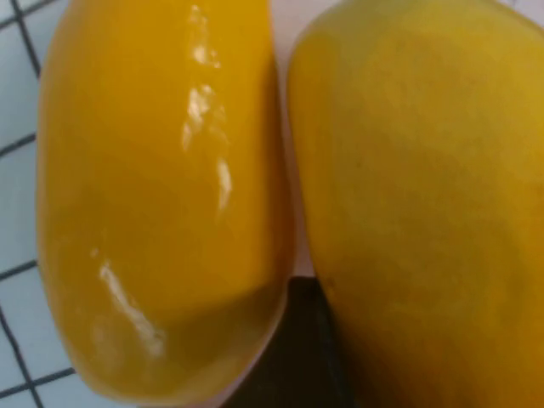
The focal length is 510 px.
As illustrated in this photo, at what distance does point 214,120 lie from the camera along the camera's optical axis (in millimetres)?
109

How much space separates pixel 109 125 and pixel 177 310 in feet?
0.136

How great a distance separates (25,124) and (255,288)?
10.5 cm

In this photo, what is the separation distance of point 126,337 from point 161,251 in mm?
20

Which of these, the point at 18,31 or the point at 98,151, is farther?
the point at 18,31

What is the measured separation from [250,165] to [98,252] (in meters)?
0.037

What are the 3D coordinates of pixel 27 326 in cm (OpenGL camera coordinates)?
(-8.2, -4.0, -17.7)

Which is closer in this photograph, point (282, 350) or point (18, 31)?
point (282, 350)

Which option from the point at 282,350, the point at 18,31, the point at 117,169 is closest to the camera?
the point at 282,350

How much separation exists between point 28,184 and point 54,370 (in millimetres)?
64

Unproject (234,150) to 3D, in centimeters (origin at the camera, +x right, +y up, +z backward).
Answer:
(-0.7, 1.3, -11.0)

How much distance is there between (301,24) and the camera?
0.147 m

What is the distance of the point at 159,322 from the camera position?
109 mm

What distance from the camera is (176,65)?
0.107 meters

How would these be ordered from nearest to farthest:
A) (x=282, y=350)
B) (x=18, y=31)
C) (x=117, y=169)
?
(x=282, y=350) → (x=117, y=169) → (x=18, y=31)

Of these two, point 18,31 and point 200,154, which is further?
point 18,31

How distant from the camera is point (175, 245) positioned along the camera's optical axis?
4.27 inches

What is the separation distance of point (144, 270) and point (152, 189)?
0.056ft

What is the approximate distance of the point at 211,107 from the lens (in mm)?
108

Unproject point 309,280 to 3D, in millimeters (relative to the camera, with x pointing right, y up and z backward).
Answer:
(9, -15, -111)

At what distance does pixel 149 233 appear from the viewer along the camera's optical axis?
0.108 m

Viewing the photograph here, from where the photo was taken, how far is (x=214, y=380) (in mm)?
117

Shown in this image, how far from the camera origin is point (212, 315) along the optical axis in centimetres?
11.0
